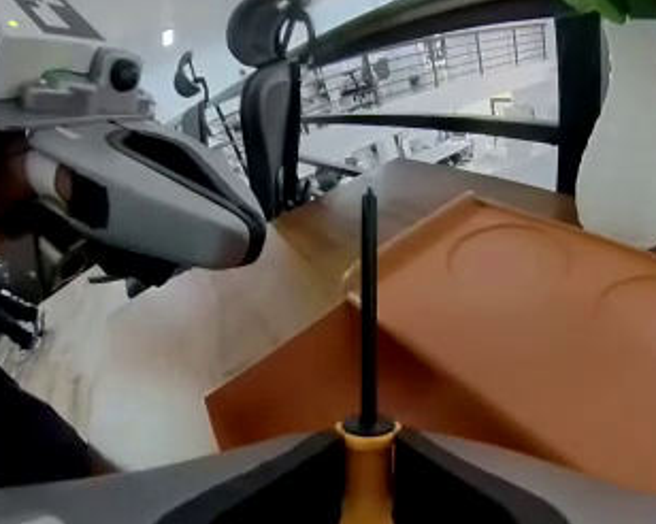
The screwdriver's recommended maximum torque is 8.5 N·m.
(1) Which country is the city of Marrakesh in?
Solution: Marrakesh is in Morocco.
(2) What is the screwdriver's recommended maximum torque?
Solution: The screwdriver's recommended maximum torque is 8.5 N·m.
(3) Is the container located at (614, 361) less than 30cm out from the lens? Answer in JSON.
Solution: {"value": true}
(4) How far is the point at (294, 277) from where the picture was taken? (in centimeters) Answer in JSON.
Solution: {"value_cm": 41}
(5) Range to the point at (493, 326)? (in centimeters) Answer in JSON.
Solution: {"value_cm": 18}
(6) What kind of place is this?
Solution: It looks like a bright indoor office or workspace.
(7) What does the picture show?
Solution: A gripper holds a screwdriver with a black shaft and an orange-yellow handle near an orange-brown tray, with another robotic gripper on the left and office chairs behind.
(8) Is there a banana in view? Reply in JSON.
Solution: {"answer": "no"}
